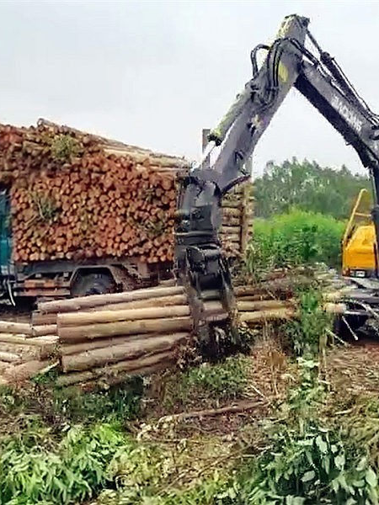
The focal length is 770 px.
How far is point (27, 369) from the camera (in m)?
5.996
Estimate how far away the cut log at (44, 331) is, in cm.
618.0
